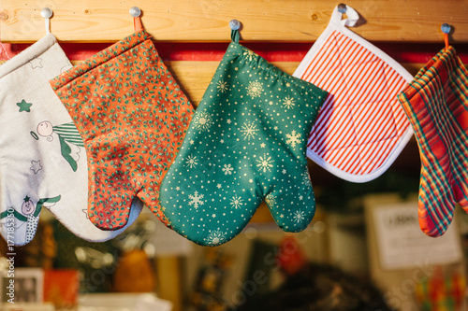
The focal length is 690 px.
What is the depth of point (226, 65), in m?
0.943
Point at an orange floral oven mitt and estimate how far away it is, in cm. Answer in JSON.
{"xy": [125, 124], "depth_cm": 92.5}
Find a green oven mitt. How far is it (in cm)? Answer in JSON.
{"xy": [244, 151], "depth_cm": 92.0}
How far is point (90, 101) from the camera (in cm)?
91.7
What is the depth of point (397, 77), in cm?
102.0
